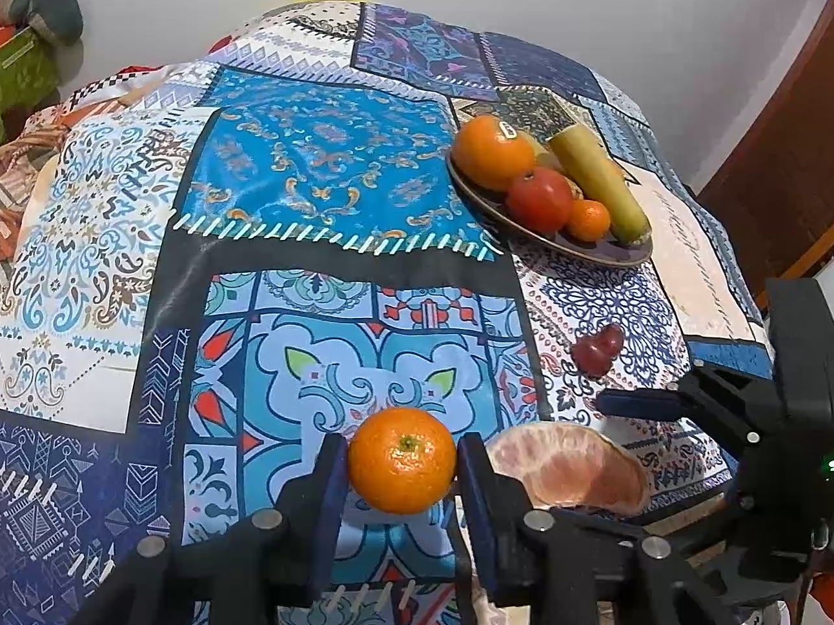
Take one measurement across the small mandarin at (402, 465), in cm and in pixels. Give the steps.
True size ≈ 3.2 cm
Endpoints: (402, 407), (402, 515)
Size in the image = 515 - 407 = 108 px
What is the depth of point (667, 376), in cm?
24.4
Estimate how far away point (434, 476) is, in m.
0.109
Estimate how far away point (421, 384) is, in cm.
20.0
